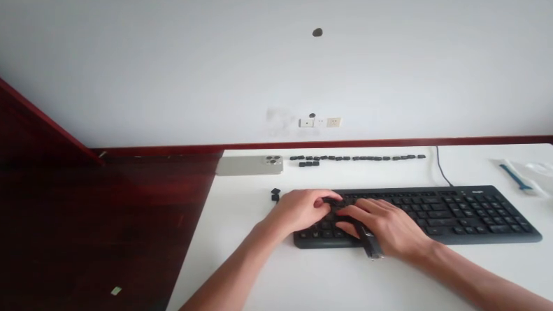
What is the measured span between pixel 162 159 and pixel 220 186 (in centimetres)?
152.7

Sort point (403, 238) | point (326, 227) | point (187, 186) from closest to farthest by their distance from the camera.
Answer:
point (403, 238) → point (326, 227) → point (187, 186)

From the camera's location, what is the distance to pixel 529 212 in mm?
384

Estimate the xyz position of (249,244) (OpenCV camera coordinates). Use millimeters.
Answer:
(-38, 167, 302)

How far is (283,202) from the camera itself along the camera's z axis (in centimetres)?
35.9

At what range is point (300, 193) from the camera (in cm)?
36.5

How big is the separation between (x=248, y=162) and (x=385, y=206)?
335mm

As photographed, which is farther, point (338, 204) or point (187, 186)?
point (187, 186)

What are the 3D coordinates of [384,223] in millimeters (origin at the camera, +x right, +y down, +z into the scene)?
(167, 139, 317)

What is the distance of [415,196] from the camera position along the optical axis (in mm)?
416

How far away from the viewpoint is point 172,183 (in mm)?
1602

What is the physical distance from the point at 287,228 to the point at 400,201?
0.247m

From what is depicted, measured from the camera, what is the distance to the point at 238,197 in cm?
46.1

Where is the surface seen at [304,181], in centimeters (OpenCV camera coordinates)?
(6.5, 8.1, 48.9)

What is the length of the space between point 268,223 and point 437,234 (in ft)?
0.975

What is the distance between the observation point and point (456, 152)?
544 millimetres

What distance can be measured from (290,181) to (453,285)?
345 millimetres

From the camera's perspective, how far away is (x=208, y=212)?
0.434 m

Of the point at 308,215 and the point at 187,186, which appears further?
the point at 187,186

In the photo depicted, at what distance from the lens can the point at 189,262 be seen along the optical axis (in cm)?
35.7

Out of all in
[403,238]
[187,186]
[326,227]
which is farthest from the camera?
[187,186]

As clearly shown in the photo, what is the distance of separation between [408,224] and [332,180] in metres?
0.197
